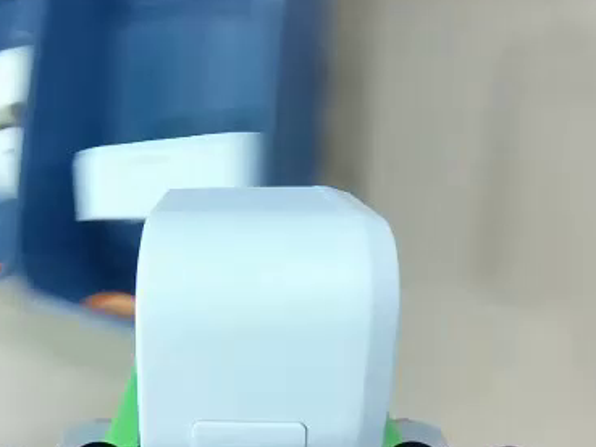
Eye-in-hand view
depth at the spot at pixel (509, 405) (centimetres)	32.8
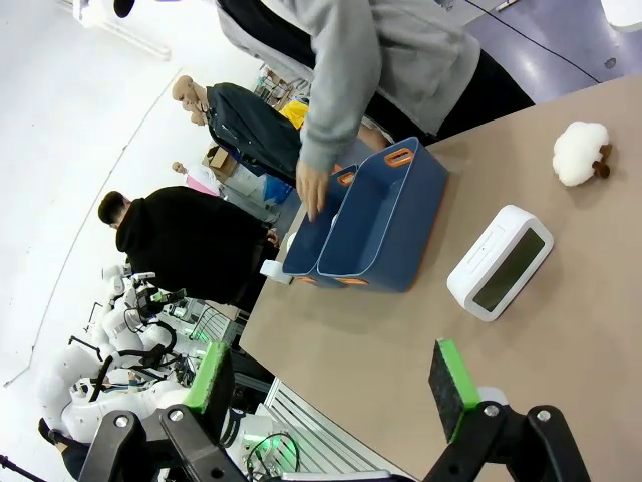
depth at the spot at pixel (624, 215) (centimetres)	30.6
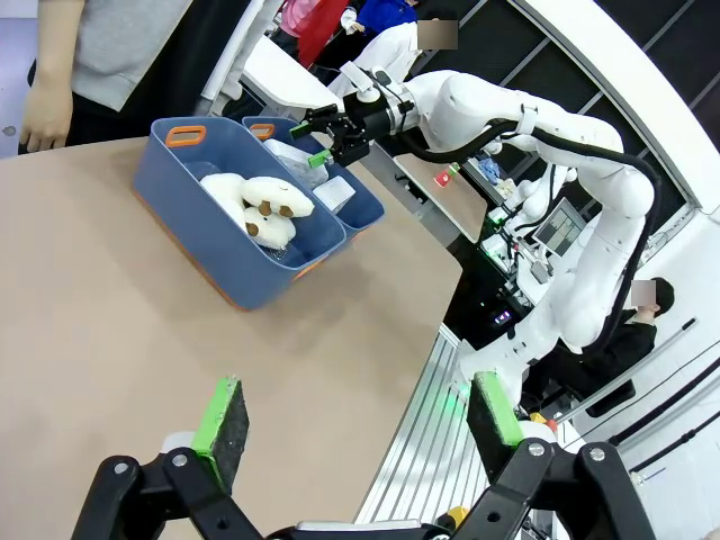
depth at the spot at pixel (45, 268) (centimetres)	32.6
